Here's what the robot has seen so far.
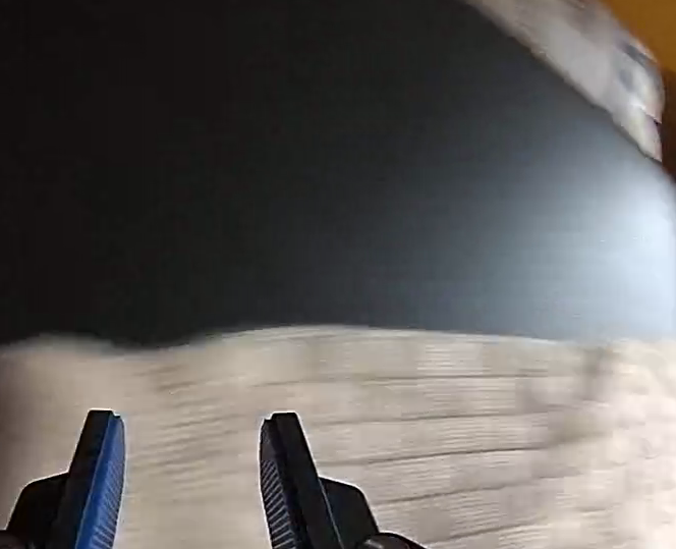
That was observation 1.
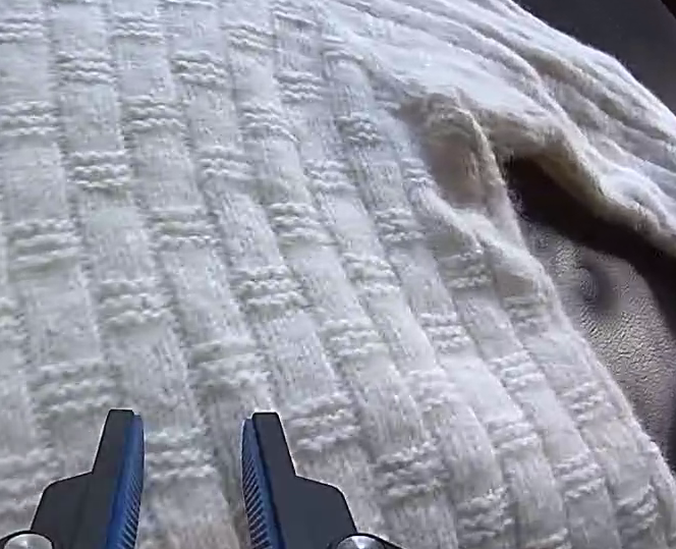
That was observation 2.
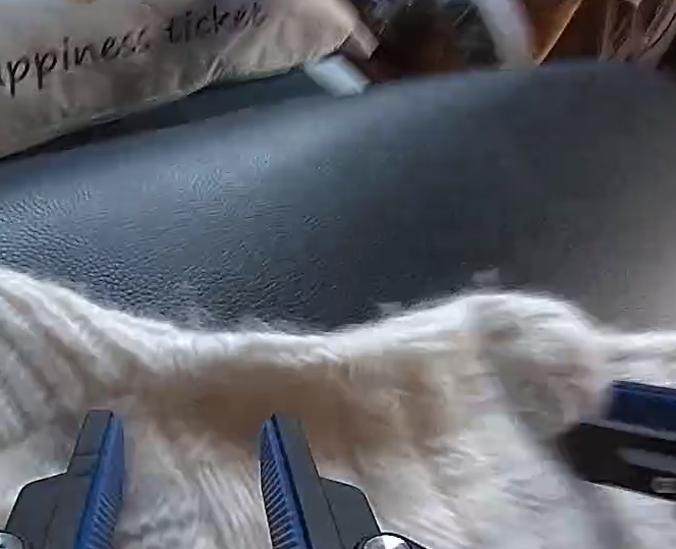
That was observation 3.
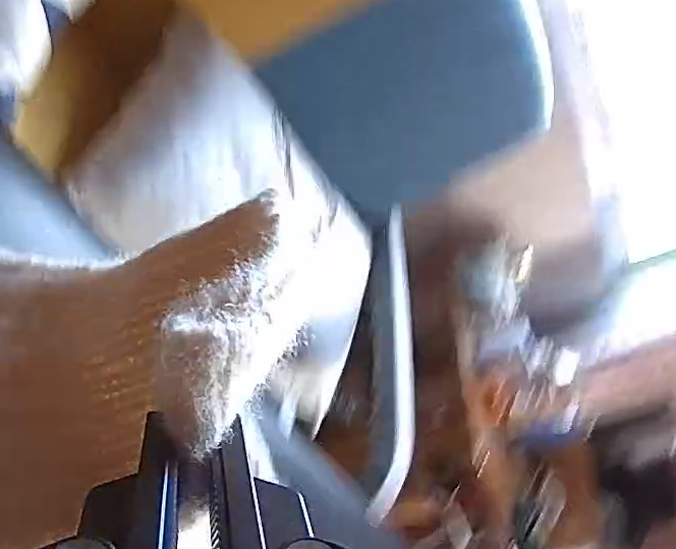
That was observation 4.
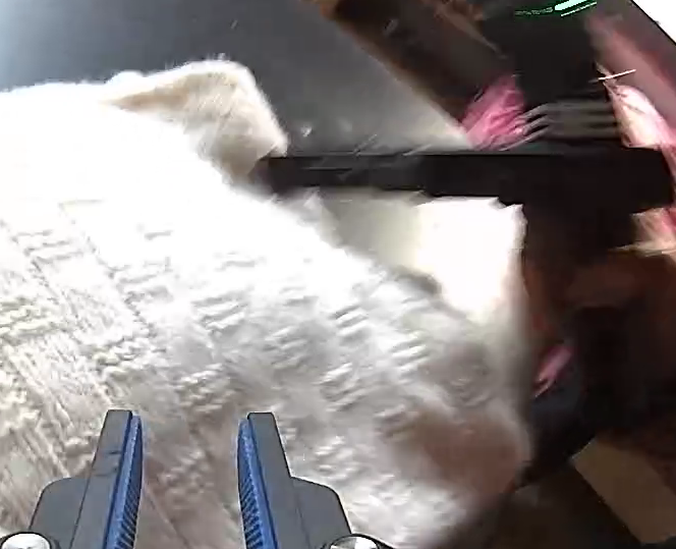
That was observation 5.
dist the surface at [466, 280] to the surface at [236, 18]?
31.0 centimetres
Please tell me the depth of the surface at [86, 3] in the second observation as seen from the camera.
15.9 centimetres
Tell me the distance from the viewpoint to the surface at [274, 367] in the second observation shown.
13.3 centimetres
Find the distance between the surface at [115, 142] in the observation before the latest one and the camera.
59.5 centimetres
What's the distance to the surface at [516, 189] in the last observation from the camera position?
23.9 centimetres
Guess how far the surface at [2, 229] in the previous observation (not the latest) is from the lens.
24.8 centimetres
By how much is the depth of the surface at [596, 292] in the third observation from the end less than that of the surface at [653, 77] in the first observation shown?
49.9 centimetres
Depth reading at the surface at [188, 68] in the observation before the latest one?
65.0 centimetres
